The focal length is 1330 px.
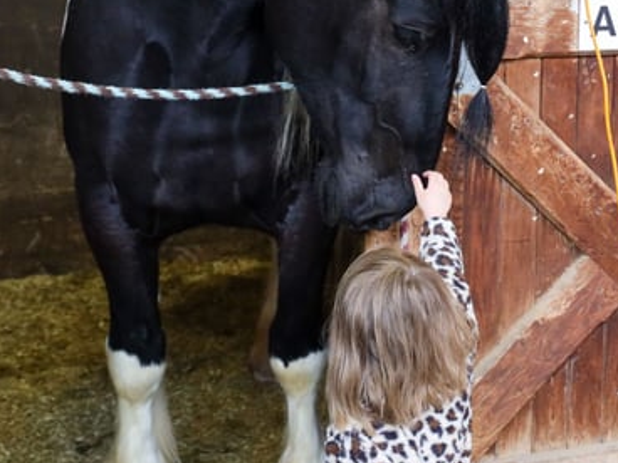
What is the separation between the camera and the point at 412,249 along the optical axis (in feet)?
8.90

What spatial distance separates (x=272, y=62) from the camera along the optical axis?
264 centimetres

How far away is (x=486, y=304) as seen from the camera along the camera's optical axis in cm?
276

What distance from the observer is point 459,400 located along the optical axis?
1862 mm

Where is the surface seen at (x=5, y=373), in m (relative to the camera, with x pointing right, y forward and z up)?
(-0.87, 3.91, -0.41)

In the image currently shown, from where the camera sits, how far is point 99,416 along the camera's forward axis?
3588 mm

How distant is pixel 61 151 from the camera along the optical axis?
4641 millimetres

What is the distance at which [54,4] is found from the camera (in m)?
4.49

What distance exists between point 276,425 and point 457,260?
5.06ft

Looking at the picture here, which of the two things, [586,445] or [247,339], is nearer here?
[586,445]

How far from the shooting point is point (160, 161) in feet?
8.71

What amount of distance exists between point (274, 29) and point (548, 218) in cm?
79

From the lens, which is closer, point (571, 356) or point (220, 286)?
point (571, 356)

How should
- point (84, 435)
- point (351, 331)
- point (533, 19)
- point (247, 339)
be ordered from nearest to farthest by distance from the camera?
point (351, 331), point (533, 19), point (84, 435), point (247, 339)

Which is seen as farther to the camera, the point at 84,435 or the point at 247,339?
the point at 247,339

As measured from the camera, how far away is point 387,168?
7.10 feet

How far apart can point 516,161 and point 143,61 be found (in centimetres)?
77

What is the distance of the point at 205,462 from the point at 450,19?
1.60 m

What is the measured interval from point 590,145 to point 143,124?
36.4 inches

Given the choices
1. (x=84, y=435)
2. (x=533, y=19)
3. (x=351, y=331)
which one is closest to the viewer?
(x=351, y=331)

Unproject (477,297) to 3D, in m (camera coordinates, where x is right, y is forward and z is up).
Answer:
(0.35, 2.75, -0.14)

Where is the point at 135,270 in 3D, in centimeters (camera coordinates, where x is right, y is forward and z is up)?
(-36, 277, -8)

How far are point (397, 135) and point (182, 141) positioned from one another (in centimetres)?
63
